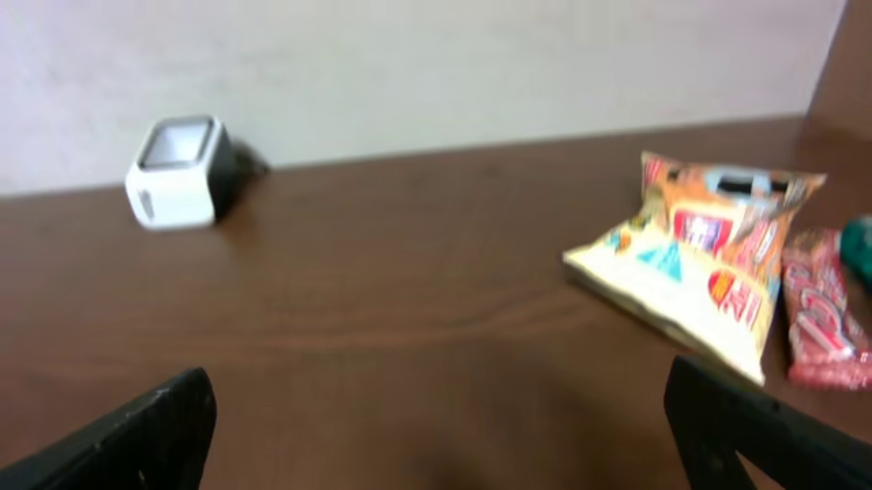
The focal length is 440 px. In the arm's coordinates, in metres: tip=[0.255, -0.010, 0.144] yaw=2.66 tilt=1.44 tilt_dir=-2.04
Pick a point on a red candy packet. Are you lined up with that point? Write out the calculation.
Red candy packet: pixel (824, 327)
Where the gripper would land if lowered vertically: below the picture
Offset right in the picture ~ 0.232 m
Offset up in the picture ~ 0.145 m
Picture right, in the arm's axes = (cos(yaw), sin(yaw)) = (cos(2.66), sin(2.66)) = (-0.886, 0.463)
Picture up, in the arm's axes = (-sin(yaw), cos(yaw)) = (-0.463, -0.886)
Move = offset right * picture right + offset up * picture up = 0.232 * (-0.886, 0.463) + 0.145 * (-0.463, -0.886) = (-0.273, -0.021) m
New position = tip + move = (0.255, -0.010) + (-0.273, -0.021) = (-0.018, -0.031) m
Distance to move = sqrt((-0.273)**2 + (-0.021)**2) = 0.274 m
Lined up (within 0.02 m)? 0.274 >= 0.02, so no
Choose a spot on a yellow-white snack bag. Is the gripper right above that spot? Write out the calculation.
Yellow-white snack bag: pixel (695, 259)
Where the gripper would land if lowered vertically: below the picture
Offset right in the picture ~ 0.165 m
Offset up in the picture ~ 0.185 m
Picture right, in the arm's axes = (cos(yaw), sin(yaw)) = (cos(2.66), sin(2.66)) = (-0.886, 0.463)
Picture up, in the arm's axes = (-sin(yaw), cos(yaw)) = (-0.463, -0.886)
Move = offset right * picture right + offset up * picture up = 0.165 * (-0.886, 0.463) + 0.185 * (-0.463, -0.886) = (-0.232, -0.088) m
New position = tip + move = (0.255, -0.010) + (-0.232, -0.088) = (0.023, -0.098) m
Distance to move = sqrt((-0.232)**2 + (-0.088)**2) = 0.248 m
Lined up (within 0.02 m)? 0.248 >= 0.02, so no
